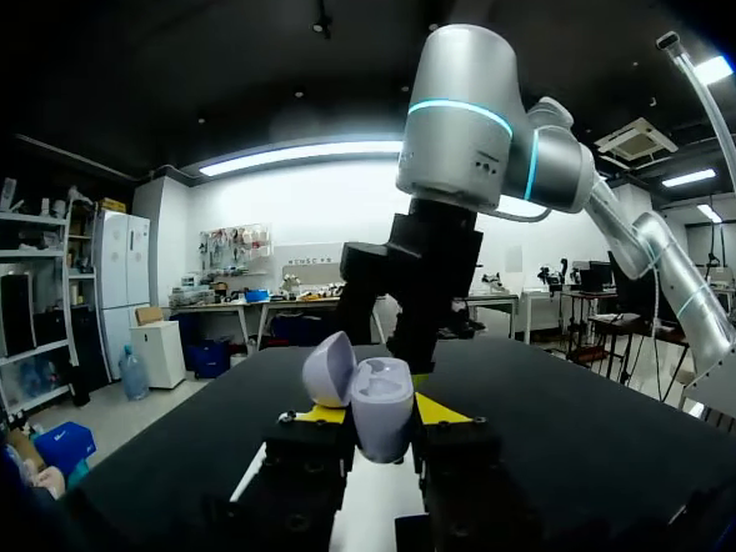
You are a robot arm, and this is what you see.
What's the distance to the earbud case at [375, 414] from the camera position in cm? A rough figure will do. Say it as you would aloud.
nine centimetres
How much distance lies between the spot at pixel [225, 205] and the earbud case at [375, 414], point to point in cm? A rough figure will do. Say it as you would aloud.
three hundred eighty-nine centimetres
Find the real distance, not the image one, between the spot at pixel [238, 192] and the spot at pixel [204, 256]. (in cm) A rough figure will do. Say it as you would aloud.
one hundred centimetres
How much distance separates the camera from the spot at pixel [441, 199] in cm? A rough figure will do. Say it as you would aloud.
nineteen centimetres
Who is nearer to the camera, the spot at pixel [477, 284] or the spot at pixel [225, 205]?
the spot at pixel [477, 284]
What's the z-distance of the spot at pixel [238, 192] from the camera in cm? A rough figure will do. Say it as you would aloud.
three hundred twenty-five centimetres
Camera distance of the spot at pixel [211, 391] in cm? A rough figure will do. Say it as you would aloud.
thirty-seven centimetres
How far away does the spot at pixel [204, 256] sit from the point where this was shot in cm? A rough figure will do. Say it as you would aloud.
three hundred twenty-one centimetres
